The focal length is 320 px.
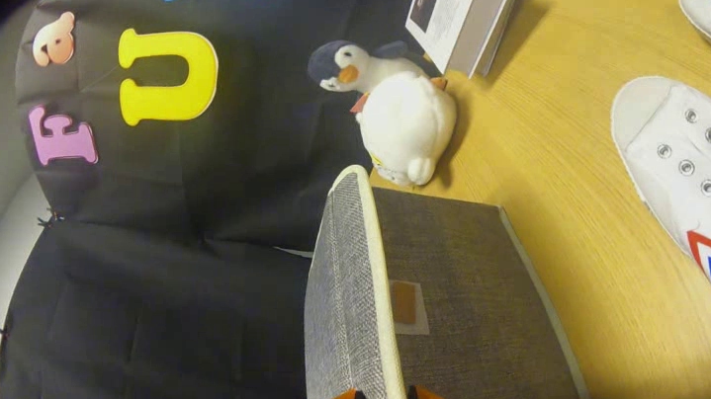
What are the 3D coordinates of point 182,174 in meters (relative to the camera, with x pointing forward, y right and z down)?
(0.900, -0.527, -0.114)

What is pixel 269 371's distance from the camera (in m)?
0.75

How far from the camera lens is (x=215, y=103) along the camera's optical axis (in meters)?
0.76

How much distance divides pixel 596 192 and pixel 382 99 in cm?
31.3

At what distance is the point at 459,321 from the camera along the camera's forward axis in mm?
191

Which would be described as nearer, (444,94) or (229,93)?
(444,94)

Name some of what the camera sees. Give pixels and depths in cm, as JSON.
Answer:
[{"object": "plush penguin", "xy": [397, 110], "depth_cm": 42.1}, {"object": "black cloth wall", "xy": [164, 292], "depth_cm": 84.0}, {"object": "wooden table", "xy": [589, 223], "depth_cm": 21.5}]

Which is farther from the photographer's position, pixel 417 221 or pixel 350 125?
pixel 350 125

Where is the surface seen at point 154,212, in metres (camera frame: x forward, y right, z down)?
(0.989, -0.703, 0.014)

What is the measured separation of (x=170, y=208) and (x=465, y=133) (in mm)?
965

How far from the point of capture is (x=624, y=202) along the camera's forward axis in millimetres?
184

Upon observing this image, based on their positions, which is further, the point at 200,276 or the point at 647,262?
the point at 200,276

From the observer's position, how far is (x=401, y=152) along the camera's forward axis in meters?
0.44

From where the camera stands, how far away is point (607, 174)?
203 mm

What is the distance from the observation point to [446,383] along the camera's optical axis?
151mm

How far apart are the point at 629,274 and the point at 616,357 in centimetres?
7.3

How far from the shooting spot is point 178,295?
84.9cm

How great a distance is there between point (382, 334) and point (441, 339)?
0.07m
